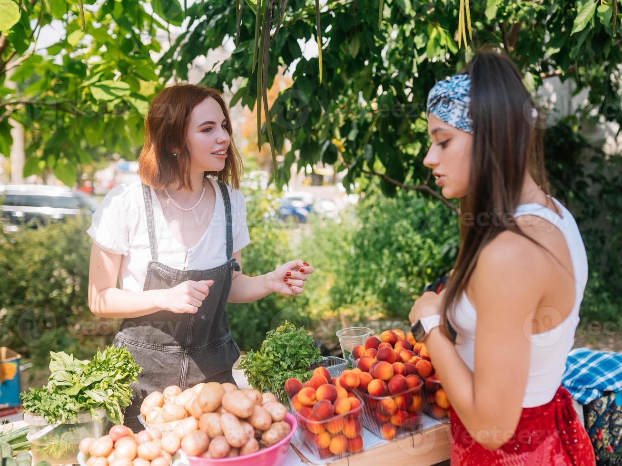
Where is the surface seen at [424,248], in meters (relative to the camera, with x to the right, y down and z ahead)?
(1.36, 0.19, 6.18)

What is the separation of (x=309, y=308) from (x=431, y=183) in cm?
233

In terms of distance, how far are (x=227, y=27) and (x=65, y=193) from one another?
1372 centimetres

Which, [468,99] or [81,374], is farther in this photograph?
[81,374]

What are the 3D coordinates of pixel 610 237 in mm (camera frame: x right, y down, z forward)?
(3671, 55, 6279)

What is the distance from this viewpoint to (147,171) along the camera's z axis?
196cm

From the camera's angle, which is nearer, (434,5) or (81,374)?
(81,374)

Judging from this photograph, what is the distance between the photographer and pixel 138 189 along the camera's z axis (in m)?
1.97

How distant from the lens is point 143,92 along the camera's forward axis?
3.68 m

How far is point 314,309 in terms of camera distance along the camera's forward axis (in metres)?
6.24

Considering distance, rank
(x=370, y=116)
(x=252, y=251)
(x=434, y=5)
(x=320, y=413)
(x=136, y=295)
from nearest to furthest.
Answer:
(x=320, y=413) → (x=136, y=295) → (x=434, y=5) → (x=370, y=116) → (x=252, y=251)

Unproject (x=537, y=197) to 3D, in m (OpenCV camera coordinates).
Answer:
(0.55, -0.09, 1.26)

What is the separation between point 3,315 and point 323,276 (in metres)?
3.43

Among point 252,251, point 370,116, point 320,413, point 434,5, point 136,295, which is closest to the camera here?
point 320,413

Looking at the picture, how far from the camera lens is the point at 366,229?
6502mm

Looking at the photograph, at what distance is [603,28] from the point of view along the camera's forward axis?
8.41 ft

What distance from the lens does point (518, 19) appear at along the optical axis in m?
3.10

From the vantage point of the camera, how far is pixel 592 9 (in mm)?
2207

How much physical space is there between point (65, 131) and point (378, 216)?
3903 millimetres

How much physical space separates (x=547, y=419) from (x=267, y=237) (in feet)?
14.5

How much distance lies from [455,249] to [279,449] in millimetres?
3923

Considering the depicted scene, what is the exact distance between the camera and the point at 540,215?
1.20m

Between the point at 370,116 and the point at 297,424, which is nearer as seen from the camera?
the point at 297,424
